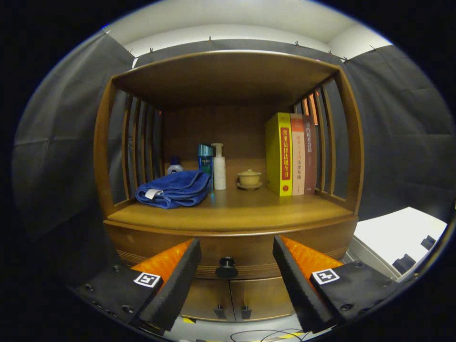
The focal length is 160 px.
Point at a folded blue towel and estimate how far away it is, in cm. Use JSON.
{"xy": [175, 188], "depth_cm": 39.1}
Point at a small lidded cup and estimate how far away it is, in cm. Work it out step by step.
Position in the image: (249, 179)
Edges: (237, 179), (260, 179)
Apparent size = 260 - 237 = 23 px
Real size ≈ 8.7 cm
Distance from the camera = focal length · real size / apparent size = 160 · 8.7 / 23 = 60.5 cm
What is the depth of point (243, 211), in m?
0.36
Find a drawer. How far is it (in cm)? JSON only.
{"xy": [233, 247], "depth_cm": 26.2}
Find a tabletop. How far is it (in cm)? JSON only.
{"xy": [233, 212], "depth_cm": 35.4}
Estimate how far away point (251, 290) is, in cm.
24.2
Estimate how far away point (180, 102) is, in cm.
52.7
